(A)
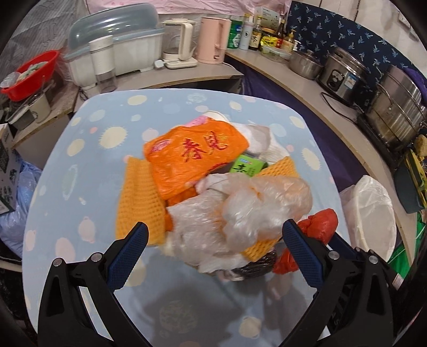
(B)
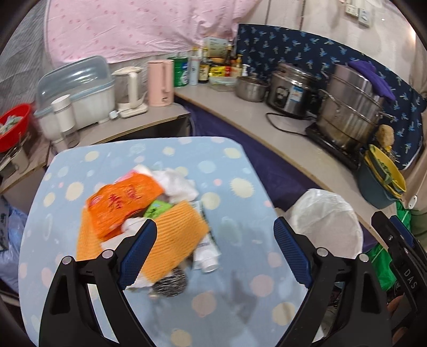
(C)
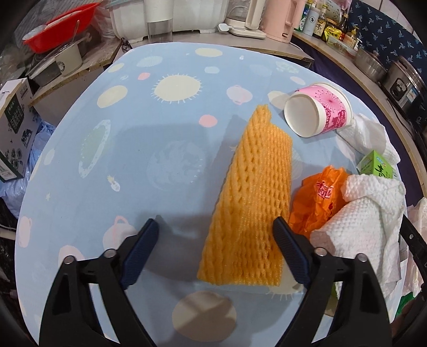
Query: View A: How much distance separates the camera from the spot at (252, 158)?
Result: 23.3 centimeters
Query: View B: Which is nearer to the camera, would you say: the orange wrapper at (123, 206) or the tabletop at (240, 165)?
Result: The orange wrapper
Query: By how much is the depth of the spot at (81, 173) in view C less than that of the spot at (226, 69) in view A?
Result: 50.8 centimeters
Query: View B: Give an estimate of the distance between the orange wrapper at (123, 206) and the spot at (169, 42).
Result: 97.7 centimeters
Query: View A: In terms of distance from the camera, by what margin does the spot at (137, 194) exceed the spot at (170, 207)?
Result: 3.3 centimeters
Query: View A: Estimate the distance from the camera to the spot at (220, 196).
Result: 18.8 centimeters
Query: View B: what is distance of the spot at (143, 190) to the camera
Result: 28.0 centimeters
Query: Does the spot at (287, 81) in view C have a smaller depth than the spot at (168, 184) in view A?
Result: No
